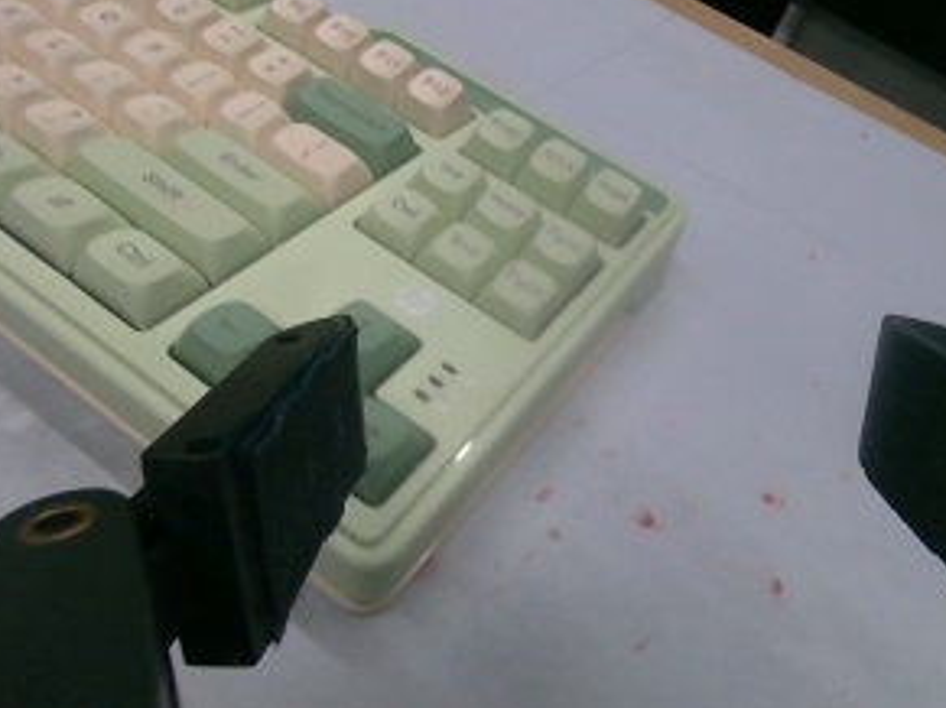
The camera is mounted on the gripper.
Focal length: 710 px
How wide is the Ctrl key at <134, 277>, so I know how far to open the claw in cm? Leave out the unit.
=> 2.3
